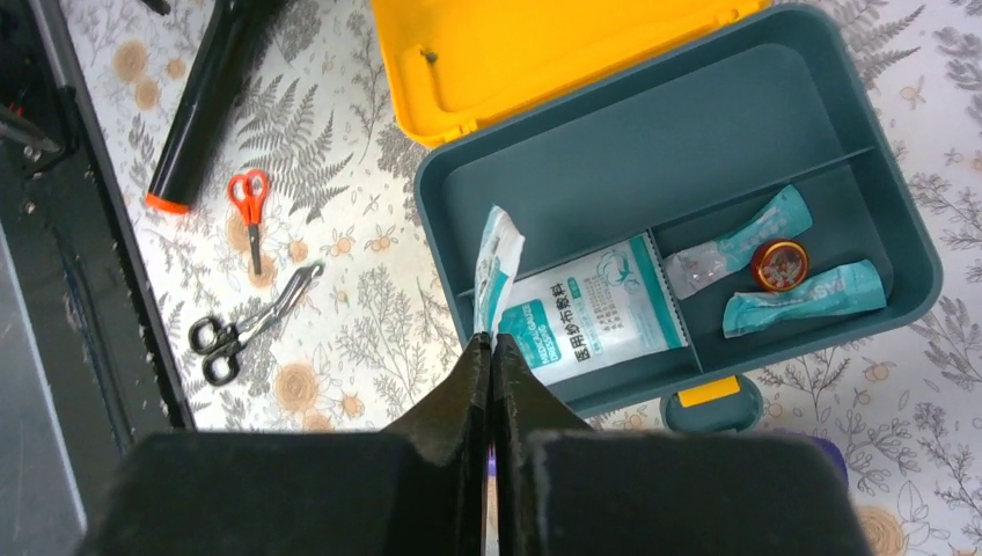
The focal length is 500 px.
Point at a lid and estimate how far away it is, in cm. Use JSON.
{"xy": [731, 411], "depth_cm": 24.9}
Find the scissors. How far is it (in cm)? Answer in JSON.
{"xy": [233, 335], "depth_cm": 43.8}
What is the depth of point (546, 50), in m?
0.300
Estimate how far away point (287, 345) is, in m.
0.429
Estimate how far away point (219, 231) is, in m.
0.449
